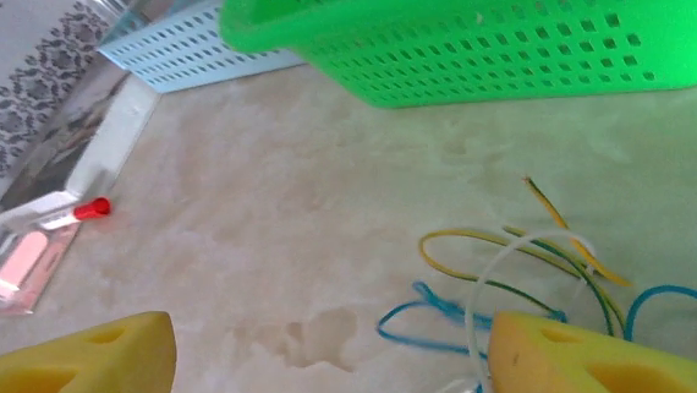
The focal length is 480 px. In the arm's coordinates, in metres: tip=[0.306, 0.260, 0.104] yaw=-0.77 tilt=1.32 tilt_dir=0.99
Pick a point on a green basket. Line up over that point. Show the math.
Green basket: pixel (597, 1)
Going straight down, the gripper lands: below the image
Offset right in the image ≈ 0.080 m
Offset up in the image ≈ 0.096 m
Image right, in the arm's axes = (cos(yaw), sin(yaw)) = (cos(-0.77), sin(-0.77)) = (0.718, -0.696)
Image up, in the arm's axes = (-sin(yaw), cos(yaw)) = (0.696, 0.718)
Move = offset right * image right + offset up * image up = 0.080 * (0.718, -0.696) + 0.096 * (0.696, 0.718) = (0.124, 0.013) m
Target = tip + move = (0.306, 0.260) + (0.124, 0.013) = (0.430, 0.273) m
Distance to move = sqrt(0.124^2 + 0.013^2) = 0.125 m
Lined up to begin with (within 0.02 m)? 0.125 >= 0.02, so no
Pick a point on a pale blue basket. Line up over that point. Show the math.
Pale blue basket: pixel (179, 52)
Going straight down, the gripper lands: below the image
Offset right in the image ≈ -0.191 m
Offset up in the image ≈ 0.334 m
Image right, in the arm's axes = (cos(yaw), sin(yaw)) = (cos(-0.77), sin(-0.77)) = (0.718, -0.696)
Image up, in the arm's axes = (-sin(yaw), cos(yaw)) = (0.696, 0.718)
Move = offset right * image right + offset up * image up = -0.191 * (0.718, -0.696) + 0.334 * (0.696, 0.718) = (0.095, 0.373) m
Target = tip + move = (0.306, 0.260) + (0.095, 0.373) = (0.401, 0.633) m
Distance to move = sqrt(0.095^2 + 0.373^2) = 0.385 m
Lined up to begin with (within 0.02 m)? 0.385 >= 0.02, so no
